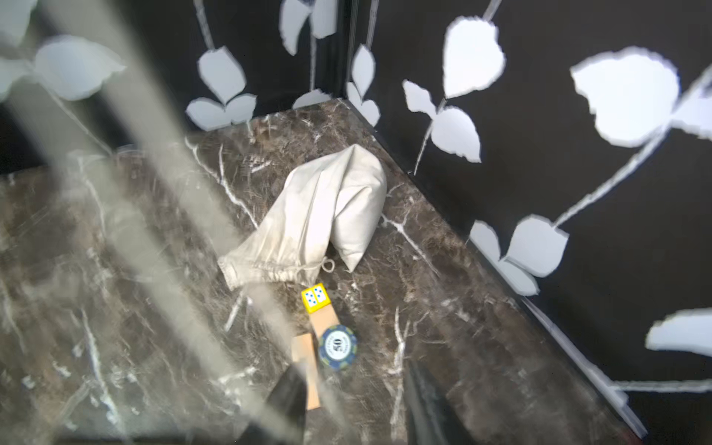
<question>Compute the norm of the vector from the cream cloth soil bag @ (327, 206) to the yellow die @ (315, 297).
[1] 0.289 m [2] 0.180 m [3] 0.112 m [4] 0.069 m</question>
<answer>[3] 0.112 m</answer>
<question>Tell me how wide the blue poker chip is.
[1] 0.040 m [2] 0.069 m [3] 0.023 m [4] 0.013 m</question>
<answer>[1] 0.040 m</answer>
